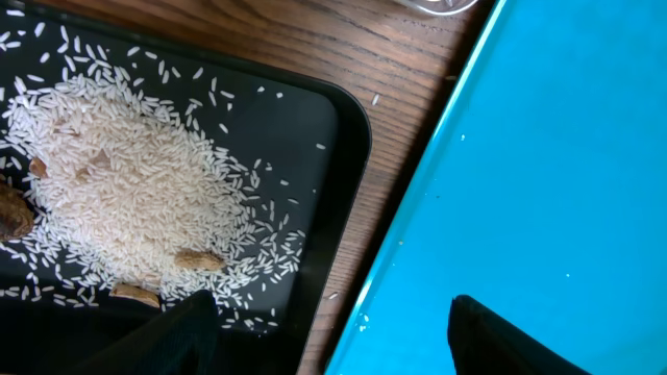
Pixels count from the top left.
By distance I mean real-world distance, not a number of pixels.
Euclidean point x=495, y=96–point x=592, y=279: 6.3 inches
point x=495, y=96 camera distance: 7.1 inches
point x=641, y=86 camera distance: 7.3 inches
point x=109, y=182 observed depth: 6.9 inches
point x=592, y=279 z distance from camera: 9.4 inches
